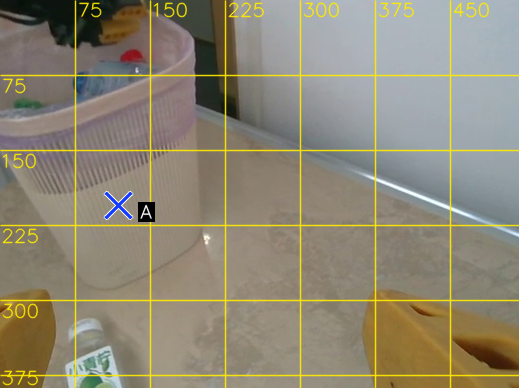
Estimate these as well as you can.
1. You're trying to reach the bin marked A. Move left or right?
Left.
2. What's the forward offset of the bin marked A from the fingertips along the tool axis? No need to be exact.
Roughly 0.33 m.
